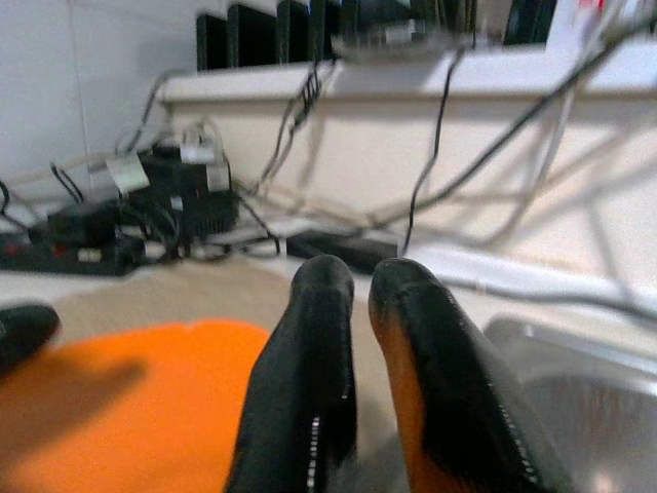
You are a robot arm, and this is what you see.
Question: Who's farther from the camera here, the spot at pixel (x=575, y=442) or the spot at pixel (x=348, y=229)?
Answer: the spot at pixel (x=348, y=229)

Question: Along the viewing direction, how far away is the spot at pixel (x=218, y=55)? I need it in cm.
Answer: ~71.1 centimetres

Question: At what distance from the camera does the spot at pixel (x=646, y=424) appear? I need it in cm.
Answer: ~28.5 centimetres

Question: Would you say the spot at pixel (x=231, y=309) is behind the spot at pixel (x=502, y=41), depth-wise, from the camera's view? Return a boolean.
Answer: false

Question: Estimate the camera's range to the spot at pixel (x=397, y=17). I need it in cm.
Answer: ~41.3 centimetres

